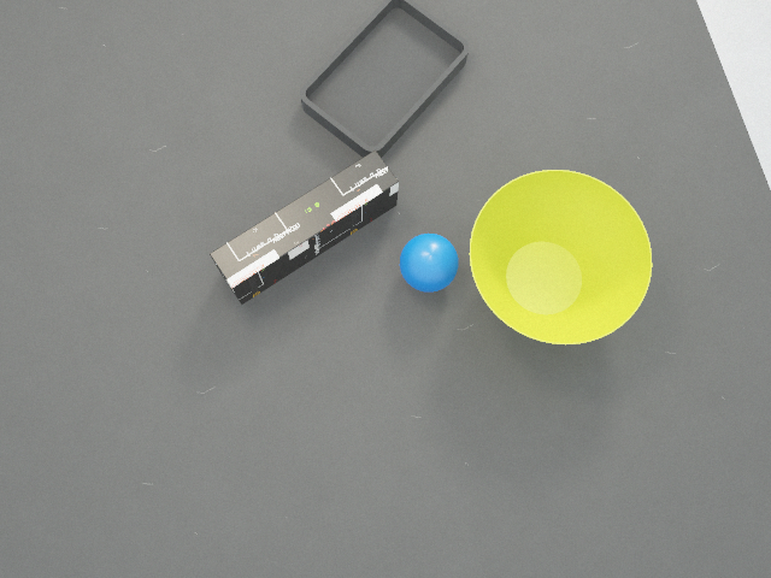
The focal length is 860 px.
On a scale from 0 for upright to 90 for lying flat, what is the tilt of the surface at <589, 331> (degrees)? 26
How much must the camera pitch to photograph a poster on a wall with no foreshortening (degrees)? 75
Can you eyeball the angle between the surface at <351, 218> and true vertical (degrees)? 1
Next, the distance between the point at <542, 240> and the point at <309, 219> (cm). 23.7
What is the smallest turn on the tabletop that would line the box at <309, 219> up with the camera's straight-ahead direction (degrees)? 51
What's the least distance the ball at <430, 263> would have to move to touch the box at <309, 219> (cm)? 4.6
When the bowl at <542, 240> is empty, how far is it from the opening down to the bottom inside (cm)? 7.6
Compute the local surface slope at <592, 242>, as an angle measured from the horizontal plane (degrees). 55
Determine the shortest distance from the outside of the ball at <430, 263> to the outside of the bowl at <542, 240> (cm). 2.2
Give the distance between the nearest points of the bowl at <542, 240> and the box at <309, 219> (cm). 8.4
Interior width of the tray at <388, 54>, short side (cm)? 9.5
